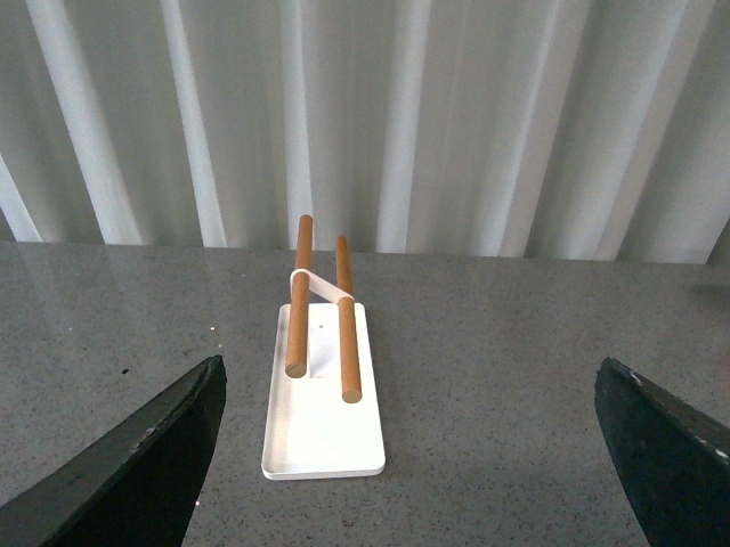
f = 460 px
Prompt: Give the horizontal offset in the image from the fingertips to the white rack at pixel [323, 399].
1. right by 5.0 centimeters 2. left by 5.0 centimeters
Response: 2

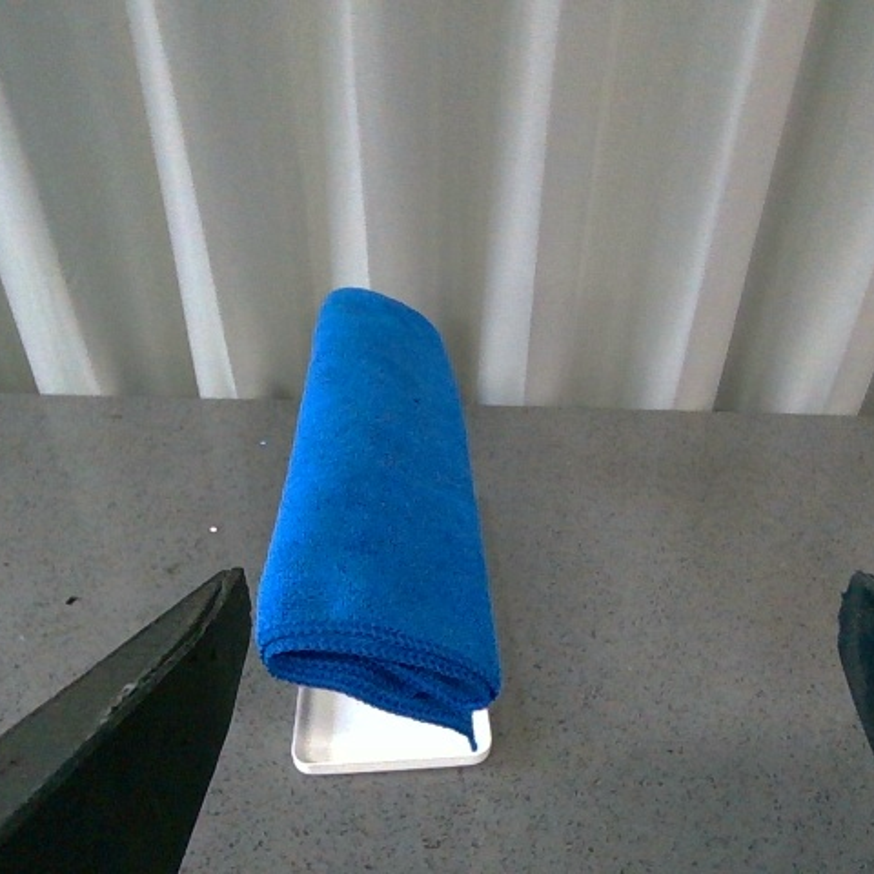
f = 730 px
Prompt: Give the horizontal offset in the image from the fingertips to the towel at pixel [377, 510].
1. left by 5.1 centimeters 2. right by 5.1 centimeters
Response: 1

